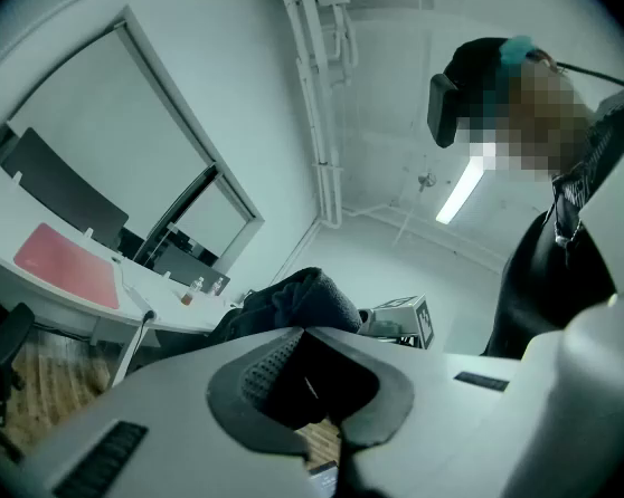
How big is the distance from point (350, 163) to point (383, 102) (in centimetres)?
108.3

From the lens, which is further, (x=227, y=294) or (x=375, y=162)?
(x=375, y=162)

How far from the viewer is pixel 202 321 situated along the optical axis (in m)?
0.89

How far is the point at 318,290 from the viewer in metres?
0.11

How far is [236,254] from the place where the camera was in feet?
5.64

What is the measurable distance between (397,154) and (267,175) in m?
1.79

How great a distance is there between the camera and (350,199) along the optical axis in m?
3.25

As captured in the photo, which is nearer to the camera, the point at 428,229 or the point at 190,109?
the point at 190,109

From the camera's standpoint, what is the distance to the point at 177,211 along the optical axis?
1131 millimetres

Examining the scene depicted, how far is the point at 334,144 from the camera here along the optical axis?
1.67m

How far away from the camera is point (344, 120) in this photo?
6.393 ft

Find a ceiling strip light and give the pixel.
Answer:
[461, 193]

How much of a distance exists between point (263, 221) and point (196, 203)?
2.479ft

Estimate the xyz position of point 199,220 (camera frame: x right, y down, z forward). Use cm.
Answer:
(-101.8, -26.0, 134.2)

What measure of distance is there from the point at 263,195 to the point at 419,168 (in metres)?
2.14

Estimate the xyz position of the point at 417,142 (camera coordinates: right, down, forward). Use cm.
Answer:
(135.6, -134.7, 175.4)

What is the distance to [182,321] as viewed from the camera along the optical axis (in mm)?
713

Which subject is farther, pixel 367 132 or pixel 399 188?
pixel 399 188
